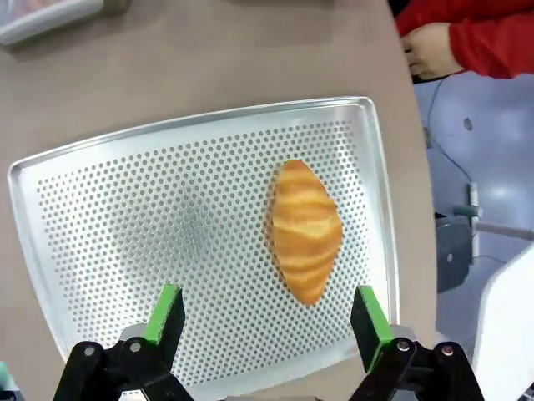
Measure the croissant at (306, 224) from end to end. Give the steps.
Actual span ~ 14.1 cm
Endpoints: (304, 164), (309, 305)
Span in pixels = sqrt((309 - 304)**2 + (305 - 164)**2) = 141 px
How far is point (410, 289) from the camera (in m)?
0.366
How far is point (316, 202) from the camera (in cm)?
27.5
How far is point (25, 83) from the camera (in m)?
0.228
